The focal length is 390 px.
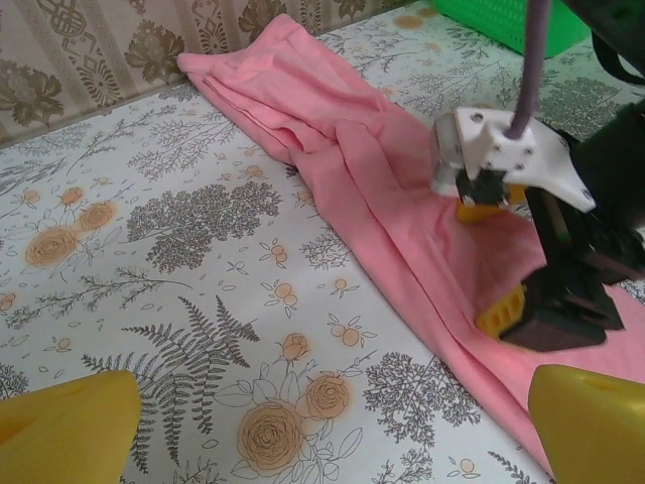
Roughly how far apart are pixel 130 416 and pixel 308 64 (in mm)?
421

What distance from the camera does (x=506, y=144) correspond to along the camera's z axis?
0.578ft

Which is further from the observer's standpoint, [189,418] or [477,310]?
[477,310]

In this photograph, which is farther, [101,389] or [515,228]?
[515,228]

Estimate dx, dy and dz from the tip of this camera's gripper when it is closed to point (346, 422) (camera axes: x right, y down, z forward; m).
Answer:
(0.011, 0.076, 0.146)

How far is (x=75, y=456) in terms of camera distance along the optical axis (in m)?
0.073

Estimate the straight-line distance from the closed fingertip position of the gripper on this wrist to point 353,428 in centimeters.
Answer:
16.5

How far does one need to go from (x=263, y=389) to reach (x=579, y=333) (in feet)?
0.618

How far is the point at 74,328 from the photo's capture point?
0.278 metres

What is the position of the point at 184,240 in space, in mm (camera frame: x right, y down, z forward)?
(-116, -2, 322)

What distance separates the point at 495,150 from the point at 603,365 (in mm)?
179

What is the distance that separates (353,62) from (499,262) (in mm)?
311

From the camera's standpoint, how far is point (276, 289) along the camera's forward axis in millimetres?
294

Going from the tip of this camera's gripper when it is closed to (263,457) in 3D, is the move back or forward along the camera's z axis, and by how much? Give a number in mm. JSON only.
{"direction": "forward", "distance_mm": 136}

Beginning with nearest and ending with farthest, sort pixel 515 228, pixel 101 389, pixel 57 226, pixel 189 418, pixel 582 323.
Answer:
1. pixel 101 389
2. pixel 582 323
3. pixel 189 418
4. pixel 515 228
5. pixel 57 226

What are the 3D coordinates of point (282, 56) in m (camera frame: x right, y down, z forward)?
(-0.049, -0.209, 0.439)

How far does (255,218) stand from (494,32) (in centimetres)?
39.4

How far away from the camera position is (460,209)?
31.3 centimetres

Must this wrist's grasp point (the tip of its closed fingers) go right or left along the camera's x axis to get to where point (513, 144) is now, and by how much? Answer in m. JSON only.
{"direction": "right", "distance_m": 0.083}

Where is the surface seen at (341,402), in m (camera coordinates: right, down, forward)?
(0.010, 0.101, 0.247)

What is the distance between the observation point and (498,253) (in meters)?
0.301

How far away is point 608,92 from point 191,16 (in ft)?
1.569

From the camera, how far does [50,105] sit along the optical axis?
42.6 cm

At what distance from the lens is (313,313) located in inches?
11.15

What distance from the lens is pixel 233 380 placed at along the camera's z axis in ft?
0.839

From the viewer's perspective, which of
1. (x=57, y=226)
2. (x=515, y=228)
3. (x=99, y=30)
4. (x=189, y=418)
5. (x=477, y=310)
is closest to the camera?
(x=189, y=418)

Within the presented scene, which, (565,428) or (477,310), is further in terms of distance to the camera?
(477,310)
